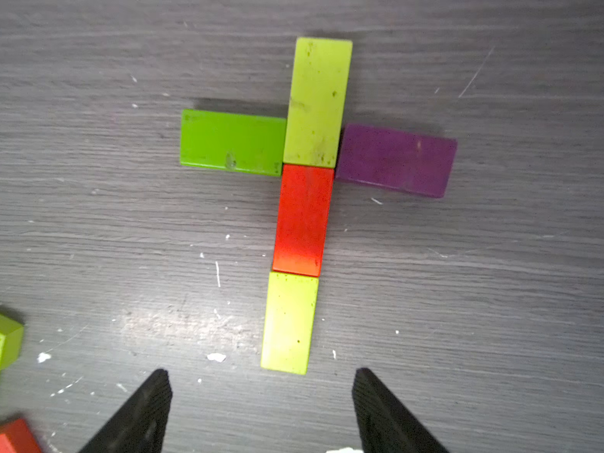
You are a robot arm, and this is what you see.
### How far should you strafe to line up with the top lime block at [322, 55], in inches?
1.1 in to the right

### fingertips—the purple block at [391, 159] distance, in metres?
0.118 m

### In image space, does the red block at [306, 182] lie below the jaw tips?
no

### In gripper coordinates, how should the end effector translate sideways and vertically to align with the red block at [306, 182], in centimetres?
2.0 cm to the right and 4.7 cm up

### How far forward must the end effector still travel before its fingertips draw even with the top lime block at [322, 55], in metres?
0.097 m

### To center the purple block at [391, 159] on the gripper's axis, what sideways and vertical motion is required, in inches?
2.6 in to the right and 2.3 in up

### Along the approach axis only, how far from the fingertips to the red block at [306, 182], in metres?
0.078 m

